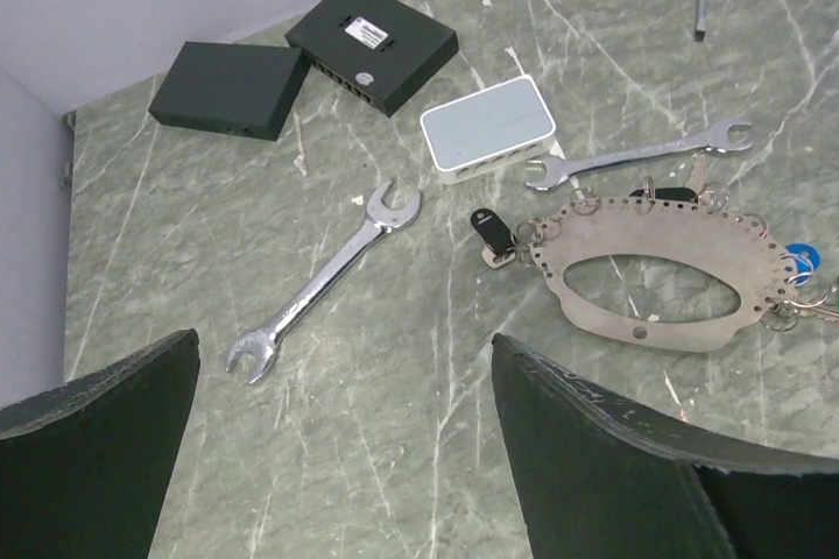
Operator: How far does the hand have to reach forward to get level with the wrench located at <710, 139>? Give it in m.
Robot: Approximately 0.26 metres.
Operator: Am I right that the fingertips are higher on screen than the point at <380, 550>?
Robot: Yes.
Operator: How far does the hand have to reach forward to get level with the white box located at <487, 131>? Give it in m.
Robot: Approximately 0.29 metres.
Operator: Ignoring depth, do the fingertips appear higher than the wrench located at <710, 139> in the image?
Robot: No.
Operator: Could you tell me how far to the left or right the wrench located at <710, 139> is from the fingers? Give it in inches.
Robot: That's 11 inches right.
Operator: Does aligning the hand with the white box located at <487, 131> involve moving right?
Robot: yes
